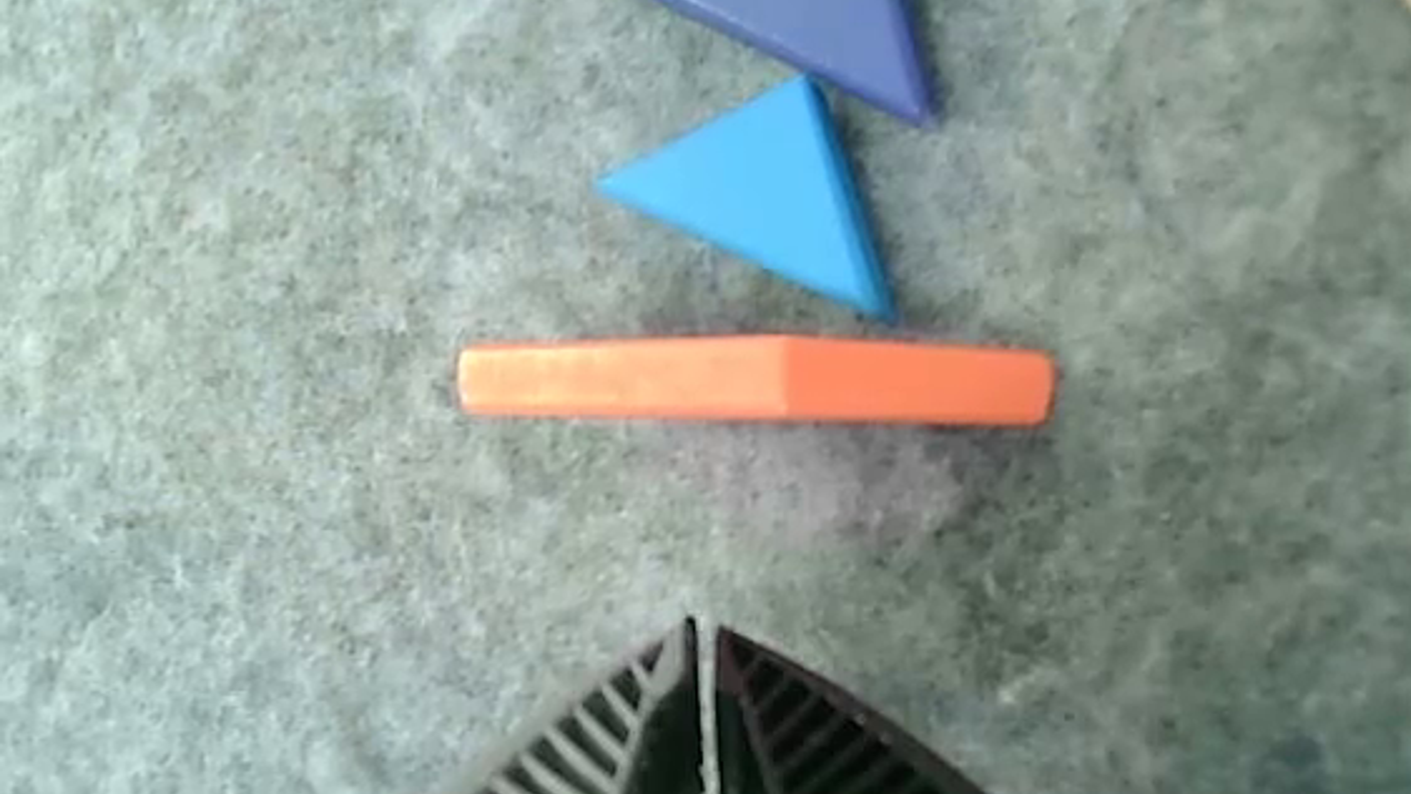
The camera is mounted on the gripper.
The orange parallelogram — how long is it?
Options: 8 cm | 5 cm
8 cm

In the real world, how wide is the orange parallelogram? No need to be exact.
1 cm

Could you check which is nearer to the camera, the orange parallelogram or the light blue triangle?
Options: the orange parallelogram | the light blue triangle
the orange parallelogram

